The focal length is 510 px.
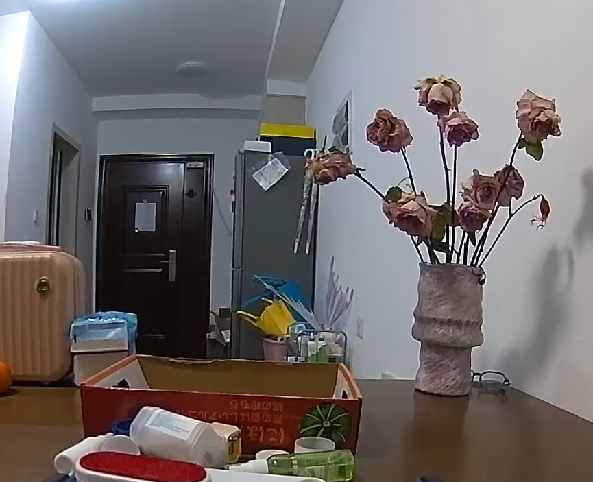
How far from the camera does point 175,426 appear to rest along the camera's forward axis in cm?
45.4

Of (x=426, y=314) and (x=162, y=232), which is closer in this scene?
(x=426, y=314)

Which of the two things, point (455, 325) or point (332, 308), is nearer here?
point (455, 325)

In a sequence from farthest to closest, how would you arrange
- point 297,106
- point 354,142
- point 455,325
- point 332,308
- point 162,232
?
1. point 162,232
2. point 297,106
3. point 332,308
4. point 354,142
5. point 455,325

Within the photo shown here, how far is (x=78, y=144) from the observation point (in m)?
4.40

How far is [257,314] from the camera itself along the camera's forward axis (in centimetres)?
330.0

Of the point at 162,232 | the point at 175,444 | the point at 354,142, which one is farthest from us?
the point at 162,232

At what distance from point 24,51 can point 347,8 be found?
2079 mm

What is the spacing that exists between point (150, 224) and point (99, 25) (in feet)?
7.59

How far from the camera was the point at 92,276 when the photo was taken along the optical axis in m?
4.92

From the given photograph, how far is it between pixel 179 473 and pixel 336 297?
244.2 centimetres

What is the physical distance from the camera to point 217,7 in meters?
3.24

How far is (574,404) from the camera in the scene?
2.575 feet

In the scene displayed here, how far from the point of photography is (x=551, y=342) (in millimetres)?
886

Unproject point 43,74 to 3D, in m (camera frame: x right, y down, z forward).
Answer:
(-1.815, -1.346, 3.358)

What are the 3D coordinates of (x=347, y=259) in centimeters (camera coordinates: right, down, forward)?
(26.6, 9.3, 268.1)

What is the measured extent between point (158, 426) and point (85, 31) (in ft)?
12.22

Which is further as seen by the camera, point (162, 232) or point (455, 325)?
point (162, 232)

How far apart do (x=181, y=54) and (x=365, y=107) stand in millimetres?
2257

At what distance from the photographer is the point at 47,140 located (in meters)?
3.58

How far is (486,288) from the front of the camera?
118.0 centimetres

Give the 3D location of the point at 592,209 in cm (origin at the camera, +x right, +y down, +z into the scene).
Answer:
(52.0, -8.3, 79.4)

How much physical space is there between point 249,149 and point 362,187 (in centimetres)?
136.2
